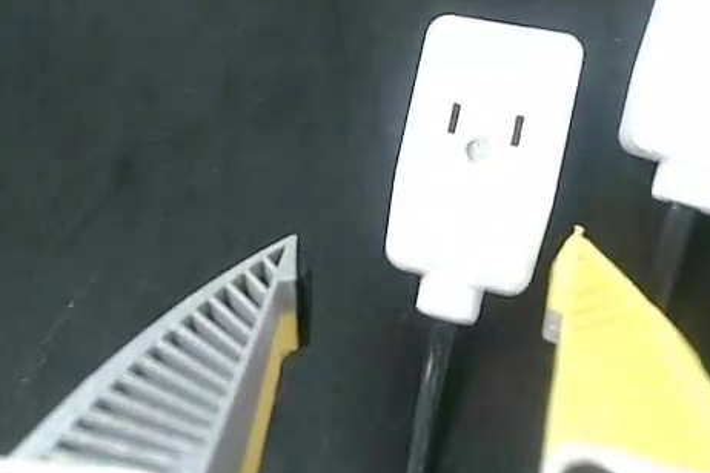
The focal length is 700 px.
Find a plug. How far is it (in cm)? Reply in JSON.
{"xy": [484, 140], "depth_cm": 13.0}
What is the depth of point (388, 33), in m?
0.154
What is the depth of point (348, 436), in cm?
14.7
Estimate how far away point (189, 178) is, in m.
0.159
